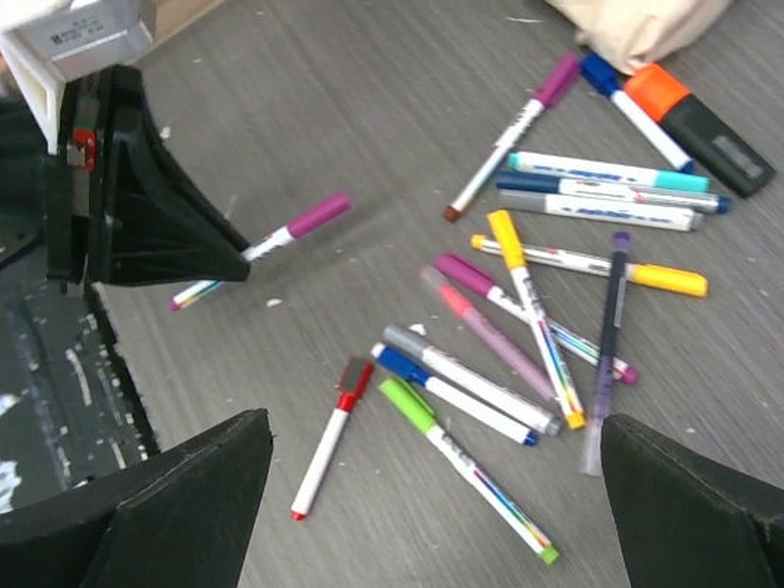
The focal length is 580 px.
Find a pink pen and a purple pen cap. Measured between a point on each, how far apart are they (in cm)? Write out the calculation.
Pink pen: at (431, 276), depth ≈ 36.3 cm
Purple pen cap: at (558, 83), depth ≈ 38.0 cm
Offset across the image ≈ 15.6 cm
Depth offset = 38.0 - 36.3 = 1.7 cm
Straight-line distance = sqrt(offset across the image^2 + depth offset^2) = sqrt(15.6^2 + 1.7^2) = 15.7 cm
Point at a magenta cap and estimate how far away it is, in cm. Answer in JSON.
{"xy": [335, 204], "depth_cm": 36.9}
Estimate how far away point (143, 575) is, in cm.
8.7
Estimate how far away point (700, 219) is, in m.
0.338
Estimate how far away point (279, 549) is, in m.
0.349
